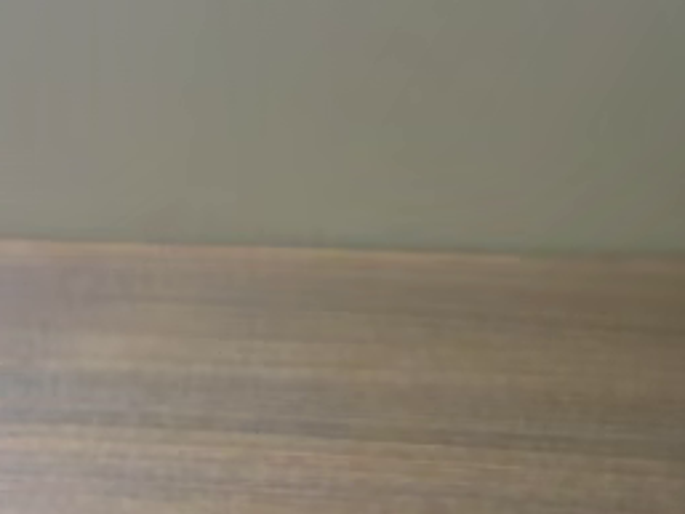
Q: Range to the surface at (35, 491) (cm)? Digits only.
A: 42.3
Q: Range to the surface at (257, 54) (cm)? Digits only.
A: 60.9
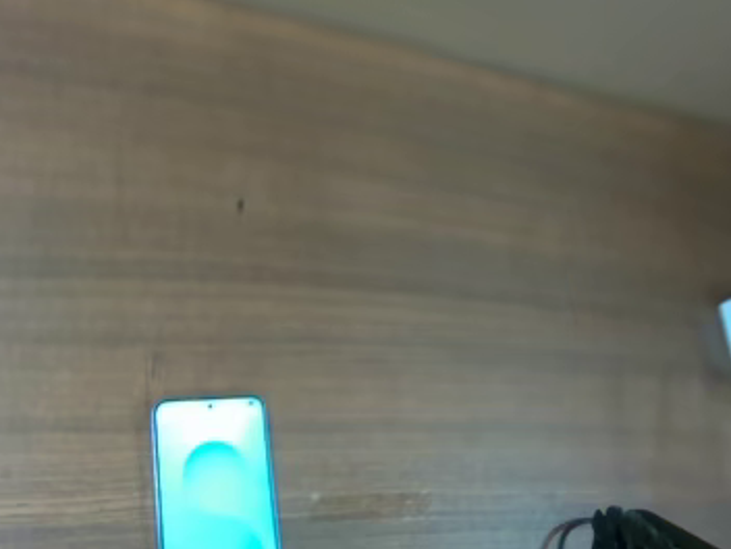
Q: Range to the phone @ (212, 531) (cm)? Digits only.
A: 37.1
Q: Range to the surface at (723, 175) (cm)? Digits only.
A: 74.2
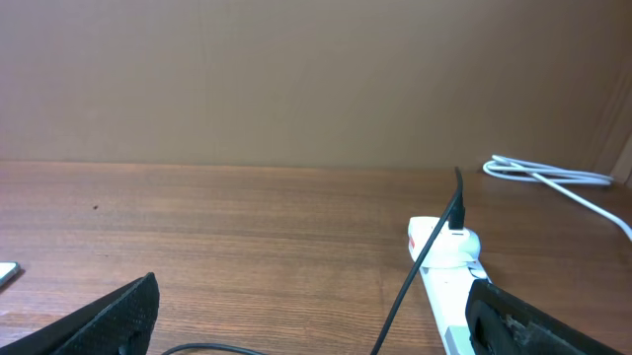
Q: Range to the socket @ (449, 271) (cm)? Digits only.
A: 32.6
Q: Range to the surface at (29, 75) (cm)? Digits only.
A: 58.5
